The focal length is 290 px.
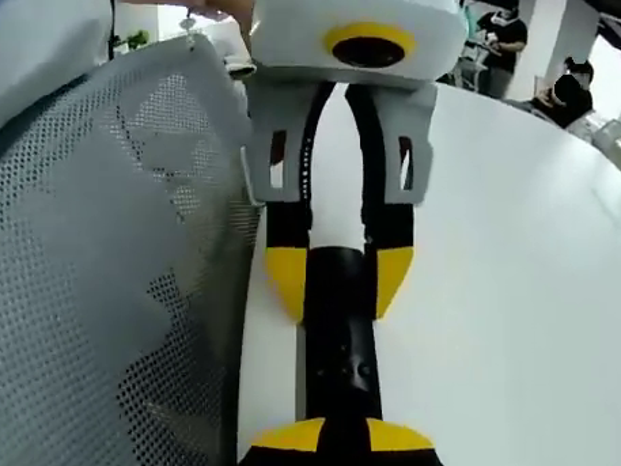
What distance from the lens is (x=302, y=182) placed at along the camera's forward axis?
14.1cm

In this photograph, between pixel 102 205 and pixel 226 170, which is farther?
pixel 226 170

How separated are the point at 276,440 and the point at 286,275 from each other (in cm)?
8.5

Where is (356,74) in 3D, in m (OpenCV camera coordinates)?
(0.018, -0.071, 0.112)

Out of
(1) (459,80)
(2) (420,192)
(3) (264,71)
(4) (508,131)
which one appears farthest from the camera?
(1) (459,80)

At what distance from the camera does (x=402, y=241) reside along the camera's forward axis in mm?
147

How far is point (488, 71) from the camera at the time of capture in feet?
5.649

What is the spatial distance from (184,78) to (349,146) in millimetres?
196

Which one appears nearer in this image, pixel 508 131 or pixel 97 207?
pixel 97 207

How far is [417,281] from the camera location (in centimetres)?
18.8

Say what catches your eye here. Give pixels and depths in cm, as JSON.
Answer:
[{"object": "remote control", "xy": [343, 340], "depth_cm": 14.1}, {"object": "table", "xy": [542, 285], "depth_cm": 18.7}]

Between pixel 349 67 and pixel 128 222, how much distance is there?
6.98 inches

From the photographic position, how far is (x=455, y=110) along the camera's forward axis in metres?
0.488

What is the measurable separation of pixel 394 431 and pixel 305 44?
140mm

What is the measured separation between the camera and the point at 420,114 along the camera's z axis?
132 mm

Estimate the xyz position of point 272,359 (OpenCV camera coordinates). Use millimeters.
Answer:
(-22, 69, 147)

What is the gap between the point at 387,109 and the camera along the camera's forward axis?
13.1 cm

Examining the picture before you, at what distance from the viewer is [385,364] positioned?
14.5 centimetres
